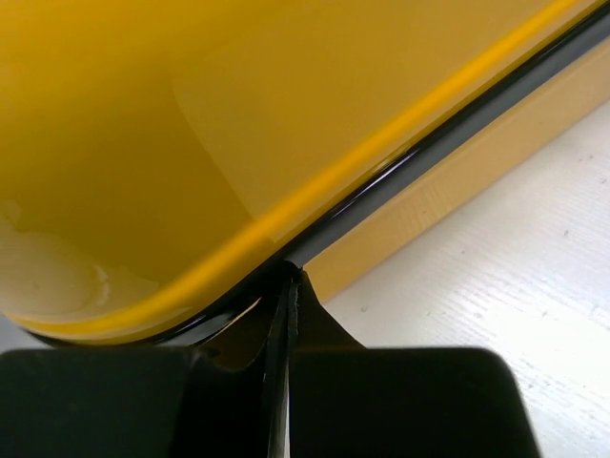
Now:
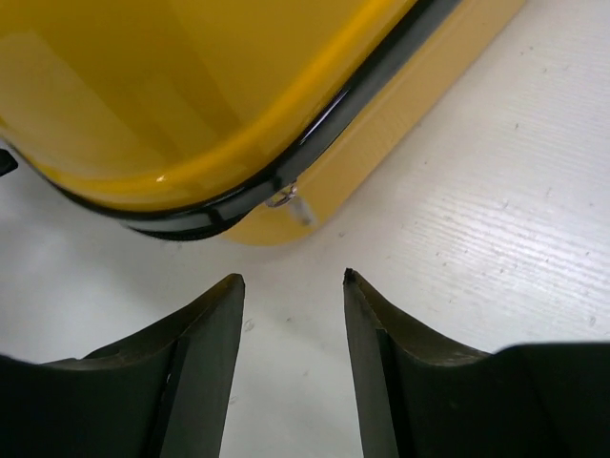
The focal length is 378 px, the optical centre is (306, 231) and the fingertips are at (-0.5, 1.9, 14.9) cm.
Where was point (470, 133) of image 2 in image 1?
[514, 229]
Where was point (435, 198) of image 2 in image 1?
[467, 291]
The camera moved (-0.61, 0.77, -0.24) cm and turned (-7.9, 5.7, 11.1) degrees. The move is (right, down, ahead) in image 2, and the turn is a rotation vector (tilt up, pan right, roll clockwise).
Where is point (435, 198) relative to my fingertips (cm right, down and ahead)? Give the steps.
In image 1: (467, 291)
Lens distortion: small
With the camera's turn undone = (467, 291) rotated by (7.9, -5.7, -11.1) degrees = (427, 210)
Shift in y = 210 - 198 = 12 px
Pixels from centre = 210 - 231 = -21 px
Depth = (focal length · move down - pixels from centre · move ahead) / shift = (378 · 0.77 - (-21) · (-0.24)) / 12 = (291.06 - 5.04) / 12 = 286.02 / 12 = 23.8 cm
Right of the camera = (x - centre x) · depth / focal length = (435 - 306) · 23.8 / 378 = 8.1 cm
Down from the camera = (y - centre y) · depth / focal length = (198 - 231) · 23.8 / 378 = -2.1 cm
From the fingertips = (right, down, depth) - fingertips = (8.1, -2.1, 23.8) - (-0.5, 1.9, 14.9) = (8.6, -4.0, 8.9) cm
Between the fingers? no
